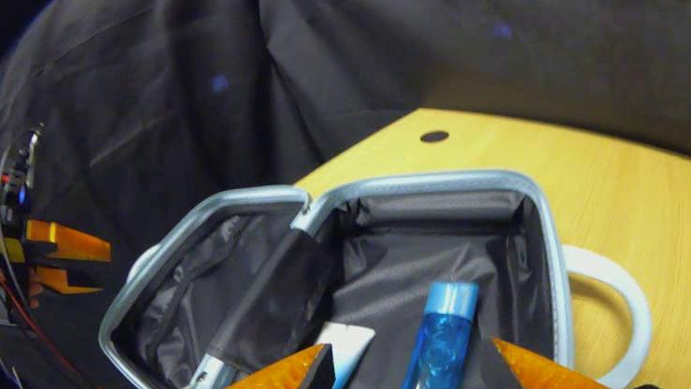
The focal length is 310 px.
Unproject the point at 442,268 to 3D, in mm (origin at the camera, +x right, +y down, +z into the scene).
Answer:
(87, 77, 254)

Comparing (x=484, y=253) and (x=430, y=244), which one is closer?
(x=484, y=253)

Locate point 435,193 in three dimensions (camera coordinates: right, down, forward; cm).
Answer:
(8.9, -0.2, 28.6)

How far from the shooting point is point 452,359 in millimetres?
162

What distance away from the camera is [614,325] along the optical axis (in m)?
0.147

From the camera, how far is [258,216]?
1.244ft

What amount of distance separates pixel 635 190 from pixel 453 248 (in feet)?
0.910

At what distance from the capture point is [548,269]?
6.19 inches

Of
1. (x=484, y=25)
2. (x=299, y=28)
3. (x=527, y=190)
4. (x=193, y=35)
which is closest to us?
(x=527, y=190)

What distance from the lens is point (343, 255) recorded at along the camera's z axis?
305 mm

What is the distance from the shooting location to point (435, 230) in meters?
0.293

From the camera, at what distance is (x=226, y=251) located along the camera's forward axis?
1.135 feet

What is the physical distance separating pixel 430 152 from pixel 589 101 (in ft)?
0.973

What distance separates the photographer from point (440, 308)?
0.194 meters

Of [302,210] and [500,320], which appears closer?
[500,320]

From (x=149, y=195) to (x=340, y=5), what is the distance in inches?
26.89

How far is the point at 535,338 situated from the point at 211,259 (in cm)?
35.2

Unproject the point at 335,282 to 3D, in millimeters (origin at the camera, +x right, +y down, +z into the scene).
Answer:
(-12, 96, 278)

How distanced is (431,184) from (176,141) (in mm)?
664

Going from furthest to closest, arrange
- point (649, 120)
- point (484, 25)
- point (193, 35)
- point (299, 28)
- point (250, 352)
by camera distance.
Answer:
point (299, 28), point (193, 35), point (484, 25), point (649, 120), point (250, 352)

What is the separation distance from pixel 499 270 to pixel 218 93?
76.7 centimetres

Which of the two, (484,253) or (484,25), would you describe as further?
(484,25)

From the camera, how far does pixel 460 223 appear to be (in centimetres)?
27.6
